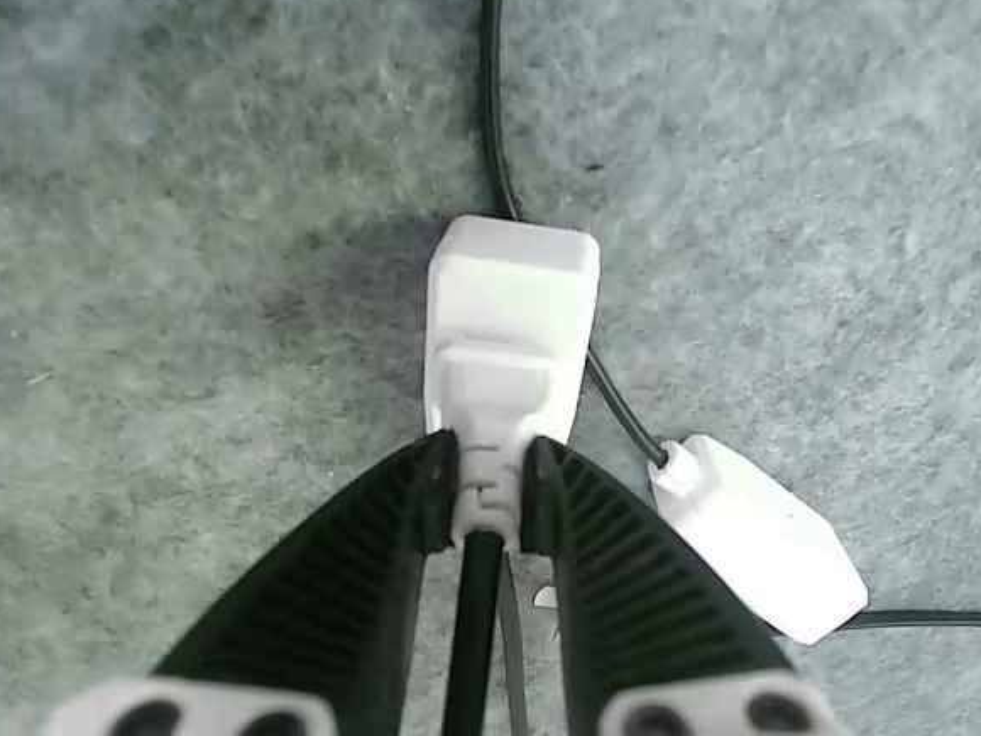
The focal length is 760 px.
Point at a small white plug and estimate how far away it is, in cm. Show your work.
Pixel: (768, 545)
Opposite edges: (668, 444), (845, 621)
Size in pixels = sqrt((845 - 668)^2 + (621 - 444)^2) = 250 px
Physical size ≈ 6.1 cm
Distance from the camera = focal length * physical size / size in pixels = 760 * 6.1 / 250 = 18.5 cm
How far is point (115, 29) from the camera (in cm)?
12.2
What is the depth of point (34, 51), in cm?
12.2
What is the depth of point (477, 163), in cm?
14.2
